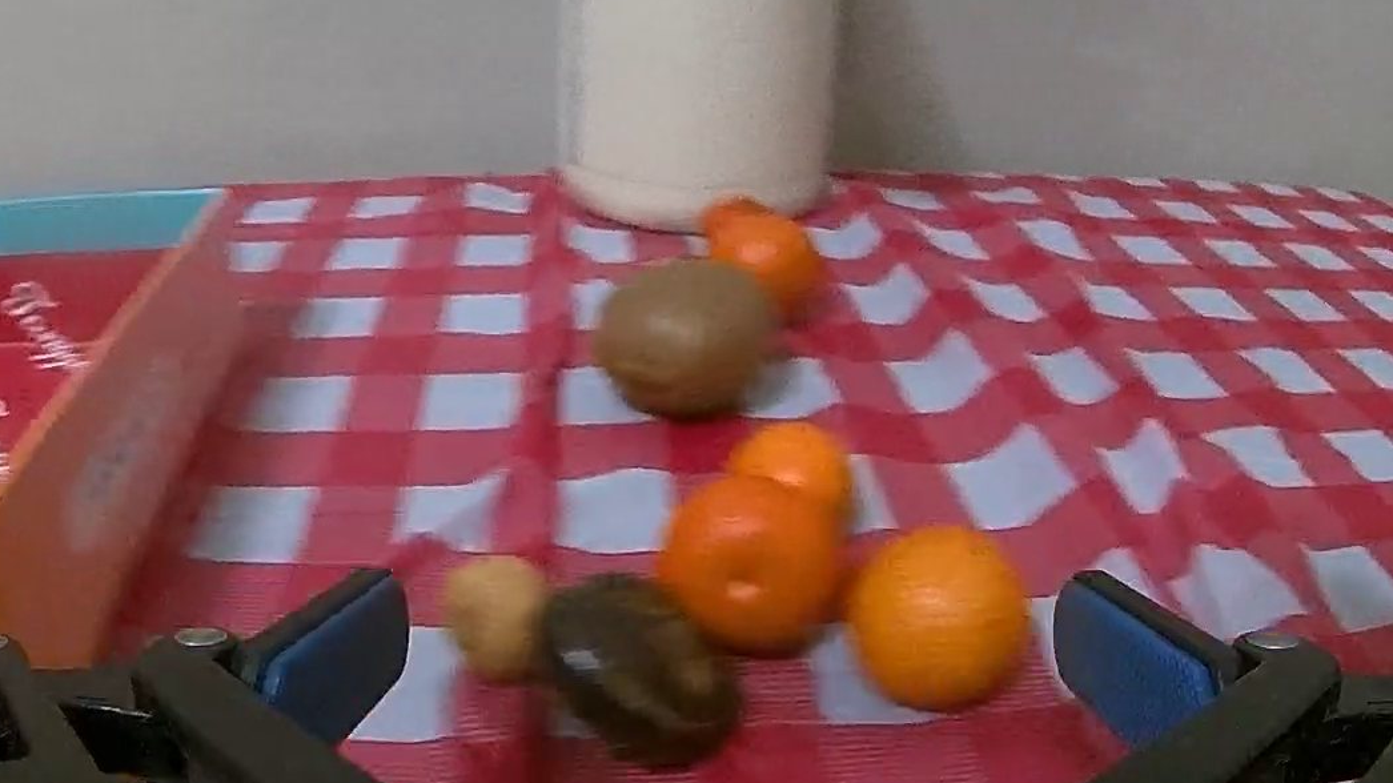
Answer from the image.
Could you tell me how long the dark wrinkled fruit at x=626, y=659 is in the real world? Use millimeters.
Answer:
43
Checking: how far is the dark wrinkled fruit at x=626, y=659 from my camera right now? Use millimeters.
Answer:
172
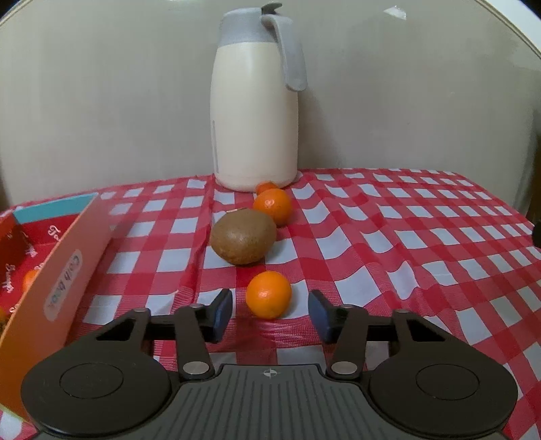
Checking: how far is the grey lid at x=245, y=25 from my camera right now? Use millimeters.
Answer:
240
